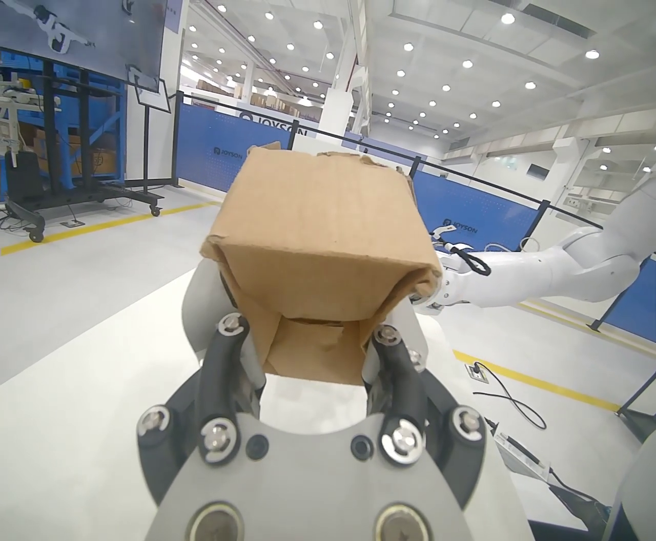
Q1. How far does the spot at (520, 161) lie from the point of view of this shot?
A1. 4.55 m

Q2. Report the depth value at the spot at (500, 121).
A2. 4.86 m

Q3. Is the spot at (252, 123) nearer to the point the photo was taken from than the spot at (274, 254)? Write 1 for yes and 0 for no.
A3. 0

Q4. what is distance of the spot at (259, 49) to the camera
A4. 4.66 m

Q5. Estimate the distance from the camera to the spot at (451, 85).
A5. 4.63 m

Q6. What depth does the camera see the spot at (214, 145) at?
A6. 3.00 m

